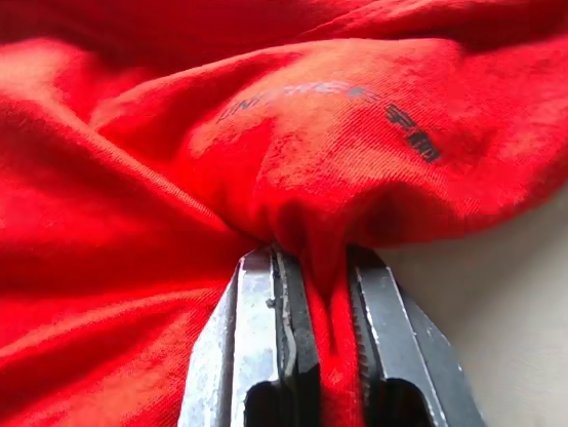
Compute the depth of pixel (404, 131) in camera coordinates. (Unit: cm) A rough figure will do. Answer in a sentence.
The estimated depth of pixel (404, 131) from the camera is 9 centimeters.
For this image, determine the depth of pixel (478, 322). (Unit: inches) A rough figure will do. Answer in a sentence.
Pixel (478, 322) appears at a camera distance of 4 inches.
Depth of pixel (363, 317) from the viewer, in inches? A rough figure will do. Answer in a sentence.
The z-distance from the camera to pixel (363, 317) is 3 inches.
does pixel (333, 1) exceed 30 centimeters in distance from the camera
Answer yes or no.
No
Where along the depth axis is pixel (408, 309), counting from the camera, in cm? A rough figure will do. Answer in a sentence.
Pixel (408, 309) sits 7 centimeters from the camera.
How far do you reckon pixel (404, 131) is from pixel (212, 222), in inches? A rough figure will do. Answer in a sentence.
The 3D distance between pixel (404, 131) and pixel (212, 222) comes to 2 inches.
